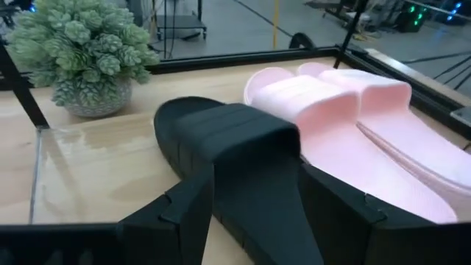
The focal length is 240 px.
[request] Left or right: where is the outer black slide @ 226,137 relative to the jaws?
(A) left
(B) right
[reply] A
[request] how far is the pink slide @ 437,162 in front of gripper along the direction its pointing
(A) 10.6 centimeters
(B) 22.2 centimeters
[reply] A
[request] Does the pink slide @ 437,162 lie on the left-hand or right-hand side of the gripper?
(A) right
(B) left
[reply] A
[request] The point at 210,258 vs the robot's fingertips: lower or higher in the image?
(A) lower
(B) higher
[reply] A
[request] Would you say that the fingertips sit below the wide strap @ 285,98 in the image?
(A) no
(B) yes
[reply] B
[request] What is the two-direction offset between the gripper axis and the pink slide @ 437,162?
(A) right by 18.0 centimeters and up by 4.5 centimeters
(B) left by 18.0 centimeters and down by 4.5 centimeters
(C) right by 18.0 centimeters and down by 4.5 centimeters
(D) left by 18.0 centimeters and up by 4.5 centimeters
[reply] C
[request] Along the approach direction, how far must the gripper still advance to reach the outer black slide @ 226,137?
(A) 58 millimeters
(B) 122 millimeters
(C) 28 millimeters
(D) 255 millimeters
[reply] A
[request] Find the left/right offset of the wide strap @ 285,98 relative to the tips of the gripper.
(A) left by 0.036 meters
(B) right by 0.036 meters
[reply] B
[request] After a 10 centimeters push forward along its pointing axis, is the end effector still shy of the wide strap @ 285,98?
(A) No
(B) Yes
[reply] B
